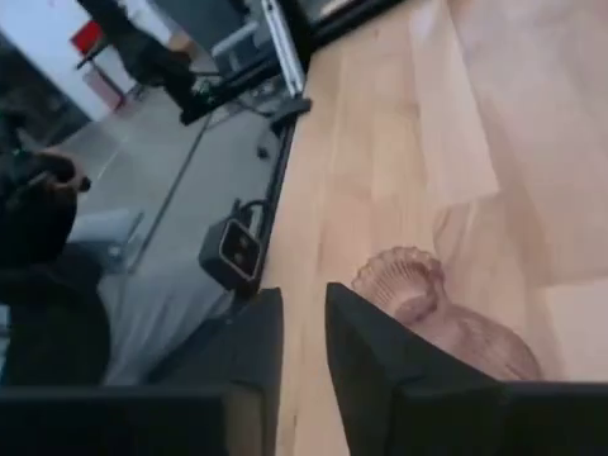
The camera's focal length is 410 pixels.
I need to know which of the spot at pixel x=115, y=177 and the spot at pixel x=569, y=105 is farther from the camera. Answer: The spot at pixel x=115, y=177
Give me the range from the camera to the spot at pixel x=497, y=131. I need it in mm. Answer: 320 mm
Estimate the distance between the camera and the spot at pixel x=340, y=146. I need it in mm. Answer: 425 mm
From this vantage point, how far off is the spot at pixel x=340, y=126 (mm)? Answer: 453 mm
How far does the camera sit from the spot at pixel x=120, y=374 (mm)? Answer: 697 mm
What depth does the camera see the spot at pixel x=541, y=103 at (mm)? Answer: 314 mm
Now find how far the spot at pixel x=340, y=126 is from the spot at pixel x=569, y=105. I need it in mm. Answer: 213 mm
